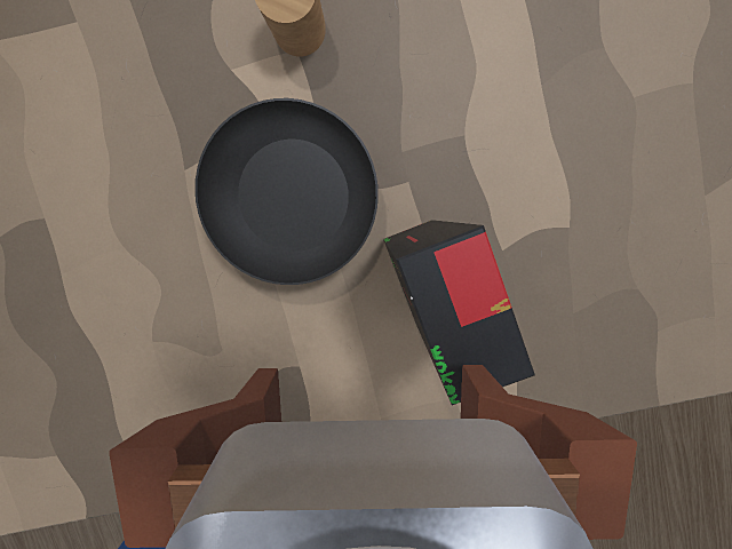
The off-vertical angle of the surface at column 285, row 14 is 90 deg.
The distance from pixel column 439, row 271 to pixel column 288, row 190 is 13.3cm.
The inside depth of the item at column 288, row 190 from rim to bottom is 2.0cm.
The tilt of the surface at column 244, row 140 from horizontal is 42 deg.
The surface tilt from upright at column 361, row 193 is 48 deg.
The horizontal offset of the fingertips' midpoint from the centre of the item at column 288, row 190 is 8.5cm.
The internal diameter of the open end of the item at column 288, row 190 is 9.9cm.
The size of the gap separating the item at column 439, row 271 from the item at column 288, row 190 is 1.0cm.
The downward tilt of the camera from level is 81 deg.
